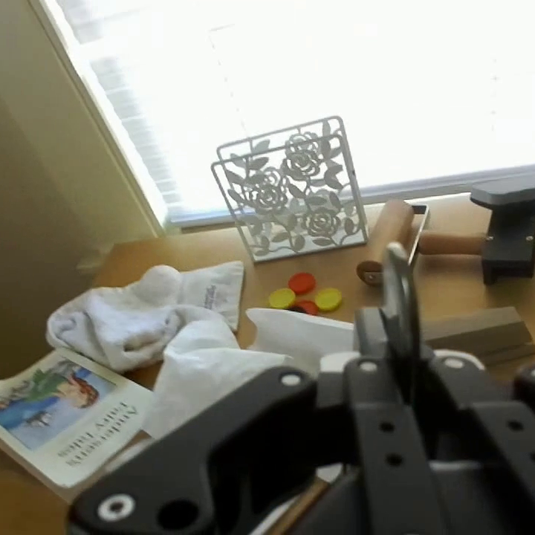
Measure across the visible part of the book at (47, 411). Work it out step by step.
Real size ~ 13.7 cm
Edge pixels: (12, 456), (89, 360)
Apparent size = sqrt((89 - 12)**2 + (456 - 360)**2) = 123 px
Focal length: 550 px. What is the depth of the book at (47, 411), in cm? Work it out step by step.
Distance = focal length * real size / apparent size = 550 * 13.7 / 123 = 61.3 cm
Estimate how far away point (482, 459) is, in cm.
9.6
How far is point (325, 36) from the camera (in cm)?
65.6
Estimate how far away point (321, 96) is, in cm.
71.0
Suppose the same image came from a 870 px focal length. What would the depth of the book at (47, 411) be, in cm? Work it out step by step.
Distance = focal length * real size / apparent size = 870 * 13.7 / 123 = 96.9 cm
